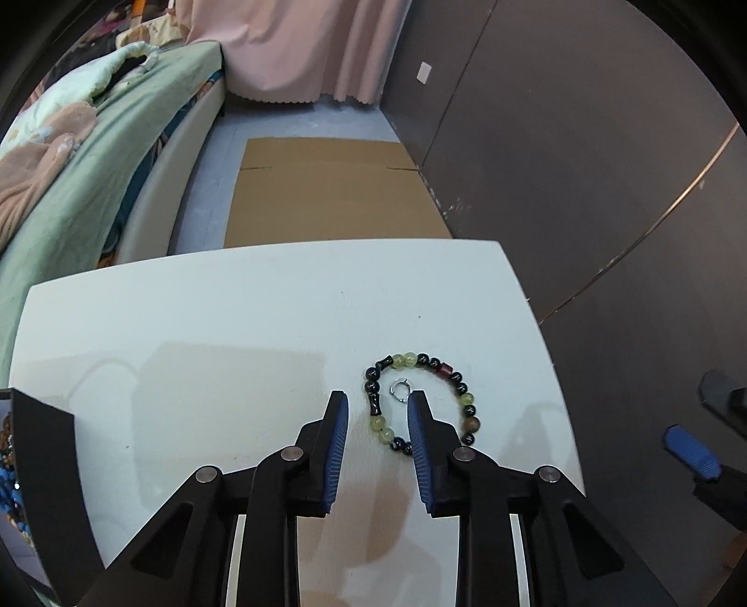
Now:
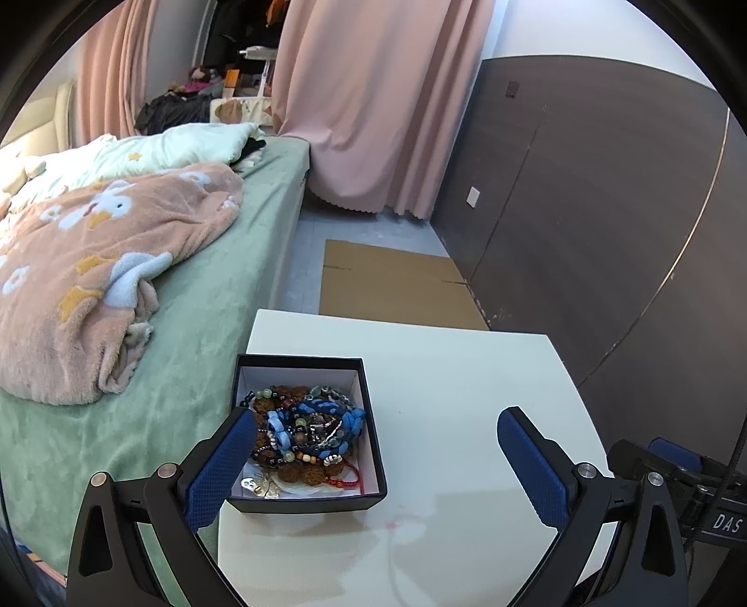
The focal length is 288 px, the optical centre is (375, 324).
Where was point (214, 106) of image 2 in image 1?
[119, 40]
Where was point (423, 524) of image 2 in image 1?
out of view
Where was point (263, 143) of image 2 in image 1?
[143, 57]
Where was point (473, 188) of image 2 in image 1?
[423, 63]
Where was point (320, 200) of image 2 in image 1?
[242, 99]
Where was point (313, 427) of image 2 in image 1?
out of view
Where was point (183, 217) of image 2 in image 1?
[16, 189]
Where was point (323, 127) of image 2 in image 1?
[237, 23]
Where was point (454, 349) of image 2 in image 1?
[255, 293]
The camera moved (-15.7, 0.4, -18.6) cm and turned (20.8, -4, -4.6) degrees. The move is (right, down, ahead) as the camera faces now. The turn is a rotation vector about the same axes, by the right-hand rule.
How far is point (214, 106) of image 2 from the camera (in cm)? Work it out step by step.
Match in image 1: (119, 40)
Lens distortion: too large to triangulate
Depth ≈ 104.8 cm
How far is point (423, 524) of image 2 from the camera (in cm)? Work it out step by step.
Match in image 1: out of view, so can't triangulate
Depth ≈ 19.1 cm
